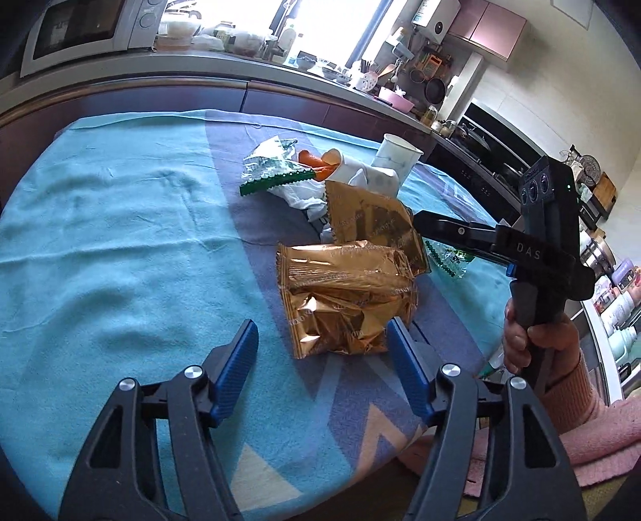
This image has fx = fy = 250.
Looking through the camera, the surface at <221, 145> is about 24.8 centimeters away.
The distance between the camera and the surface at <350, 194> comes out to 17.4 centimeters.
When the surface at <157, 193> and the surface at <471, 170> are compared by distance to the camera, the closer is the surface at <157, 193>.
